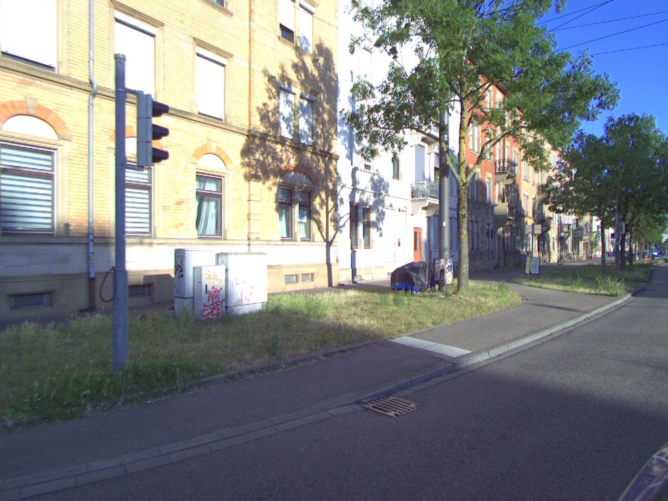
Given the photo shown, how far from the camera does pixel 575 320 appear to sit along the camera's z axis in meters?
9.62

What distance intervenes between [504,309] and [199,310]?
7.18 meters

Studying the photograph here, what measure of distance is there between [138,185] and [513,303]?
10.5 metres

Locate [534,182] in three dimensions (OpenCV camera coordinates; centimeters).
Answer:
(2121, -698, 4547)

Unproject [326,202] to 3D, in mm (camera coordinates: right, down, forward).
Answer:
(-316, -1842, 16930)

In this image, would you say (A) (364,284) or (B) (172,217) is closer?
(B) (172,217)

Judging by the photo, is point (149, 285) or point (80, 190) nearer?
point (80, 190)

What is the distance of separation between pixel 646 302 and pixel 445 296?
21.6 ft

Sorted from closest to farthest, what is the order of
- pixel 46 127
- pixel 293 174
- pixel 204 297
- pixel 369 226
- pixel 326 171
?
pixel 204 297, pixel 46 127, pixel 293 174, pixel 326 171, pixel 369 226

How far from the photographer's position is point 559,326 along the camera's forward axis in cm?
887

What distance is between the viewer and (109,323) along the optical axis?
743 cm

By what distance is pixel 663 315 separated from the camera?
1036cm

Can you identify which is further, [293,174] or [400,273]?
[293,174]

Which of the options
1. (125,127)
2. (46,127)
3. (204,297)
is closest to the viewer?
(125,127)

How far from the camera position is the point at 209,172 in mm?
12775

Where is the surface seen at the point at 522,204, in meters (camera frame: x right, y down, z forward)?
(18.39, -4.30, 41.84)

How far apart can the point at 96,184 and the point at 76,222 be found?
98 centimetres

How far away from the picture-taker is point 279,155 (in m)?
14.8

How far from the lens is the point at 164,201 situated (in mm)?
11456

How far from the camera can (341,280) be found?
58.8ft

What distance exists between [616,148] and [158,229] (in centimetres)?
1910

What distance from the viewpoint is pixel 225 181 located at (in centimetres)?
1317

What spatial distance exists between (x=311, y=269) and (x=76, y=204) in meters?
8.37
